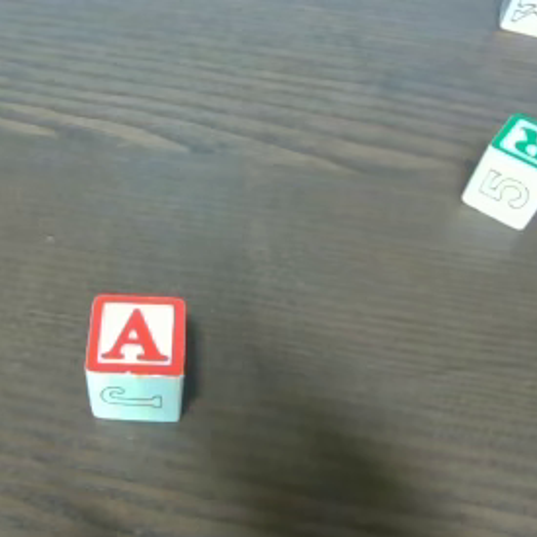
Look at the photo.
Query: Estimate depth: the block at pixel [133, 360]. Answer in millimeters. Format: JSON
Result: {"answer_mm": 193}
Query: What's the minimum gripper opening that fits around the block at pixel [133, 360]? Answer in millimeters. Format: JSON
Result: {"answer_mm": 30}
